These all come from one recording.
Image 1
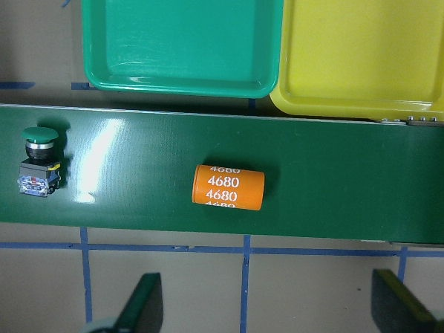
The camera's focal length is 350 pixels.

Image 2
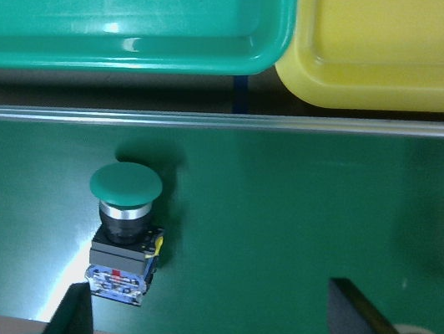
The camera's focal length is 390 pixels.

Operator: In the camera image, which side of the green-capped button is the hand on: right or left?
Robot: right
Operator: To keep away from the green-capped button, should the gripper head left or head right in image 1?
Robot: right
